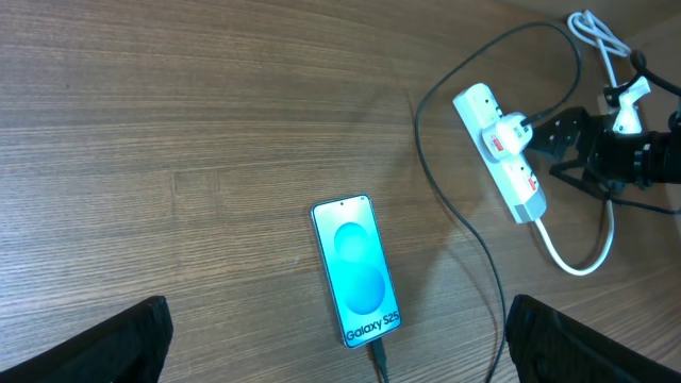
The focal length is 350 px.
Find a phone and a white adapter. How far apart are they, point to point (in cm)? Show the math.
Phone: at (344, 217), depth ≈ 36.0 cm
White adapter: at (493, 128), depth ≈ 44.5 cm
Difference in the image plane ≈ 22.3 cm
Depth difference = 44.5 - 36.0 = 8.5 cm
Straight-line distance = √(difference in the image plane² + depth difference²) = √(22.3² + 8.5²) = 23.9 cm
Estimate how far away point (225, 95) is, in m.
0.338
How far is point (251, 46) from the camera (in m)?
0.361
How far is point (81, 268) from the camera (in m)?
0.260
